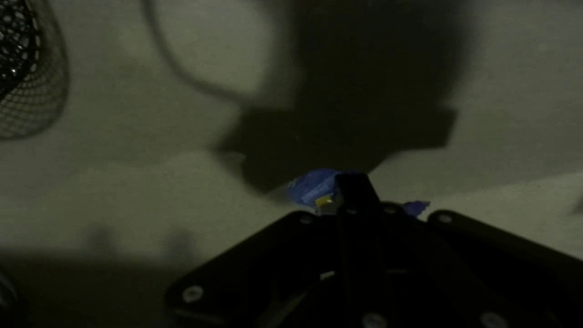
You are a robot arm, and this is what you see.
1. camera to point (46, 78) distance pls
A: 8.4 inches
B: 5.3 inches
A
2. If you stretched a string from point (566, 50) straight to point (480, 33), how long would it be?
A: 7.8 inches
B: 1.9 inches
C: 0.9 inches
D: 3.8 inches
B
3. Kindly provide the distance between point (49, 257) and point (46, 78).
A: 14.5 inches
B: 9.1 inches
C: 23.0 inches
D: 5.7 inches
B
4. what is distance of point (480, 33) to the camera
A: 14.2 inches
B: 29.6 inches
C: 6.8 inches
C
